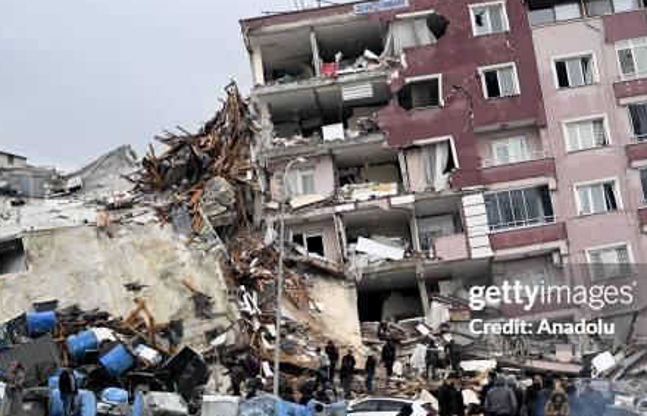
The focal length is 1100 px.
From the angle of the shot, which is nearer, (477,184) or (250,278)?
(250,278)

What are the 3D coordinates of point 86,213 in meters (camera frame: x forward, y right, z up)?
(48.27, -10.33, -0.26)

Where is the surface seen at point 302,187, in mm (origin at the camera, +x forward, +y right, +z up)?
(57822, -1118, 1084)

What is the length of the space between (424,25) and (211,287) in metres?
22.6

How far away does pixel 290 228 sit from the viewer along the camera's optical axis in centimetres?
5637

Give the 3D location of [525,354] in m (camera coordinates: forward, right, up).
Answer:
(49.14, 9.12, -6.63)

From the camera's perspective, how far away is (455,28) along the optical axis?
59.2 meters

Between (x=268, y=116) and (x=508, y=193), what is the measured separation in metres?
13.8

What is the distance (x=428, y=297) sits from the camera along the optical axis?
55.0 m

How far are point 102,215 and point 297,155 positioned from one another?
13.8 m

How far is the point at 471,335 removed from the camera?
50398 millimetres

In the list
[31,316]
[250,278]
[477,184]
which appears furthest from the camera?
[477,184]

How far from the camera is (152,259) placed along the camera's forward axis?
1784 inches

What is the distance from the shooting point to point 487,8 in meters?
59.5

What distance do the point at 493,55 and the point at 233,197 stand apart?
16969mm

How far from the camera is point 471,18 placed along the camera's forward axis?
59.2 meters

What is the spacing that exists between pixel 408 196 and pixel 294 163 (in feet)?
20.9

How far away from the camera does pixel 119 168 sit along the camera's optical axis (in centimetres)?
5593

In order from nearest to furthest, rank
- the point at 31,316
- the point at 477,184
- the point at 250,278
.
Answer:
the point at 31,316 → the point at 250,278 → the point at 477,184

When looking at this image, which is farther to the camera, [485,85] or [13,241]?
[485,85]

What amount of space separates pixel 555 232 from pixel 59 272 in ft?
80.7

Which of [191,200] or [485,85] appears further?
[485,85]

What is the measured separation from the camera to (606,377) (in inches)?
1886
